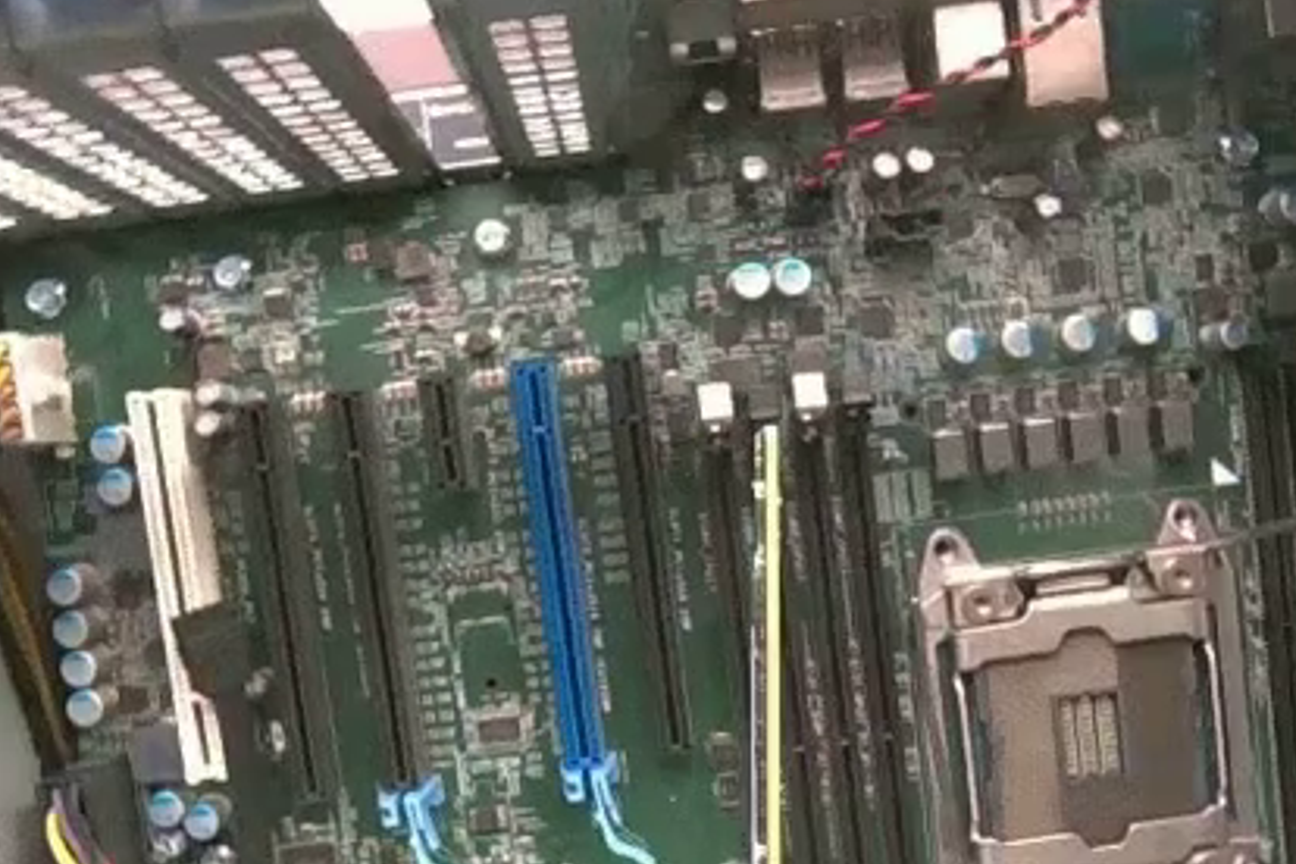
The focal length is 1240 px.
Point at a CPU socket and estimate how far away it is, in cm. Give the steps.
Position in the image: (1084, 684)
Opposite edges: (926, 745), (1247, 713)
Size in pixels = √((1247 − 926)² + (745 − 713)²) = 323 px
Physical size ≈ 7.7 cm
Distance = focal length × physical size / size in pixels = 1240 × 7.7 / 323 = 29.6 cm
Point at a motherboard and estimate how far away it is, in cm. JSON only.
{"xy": [1119, 762], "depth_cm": 28.9}
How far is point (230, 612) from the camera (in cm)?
26.6
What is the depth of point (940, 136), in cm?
28.1
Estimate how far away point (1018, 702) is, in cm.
28.7
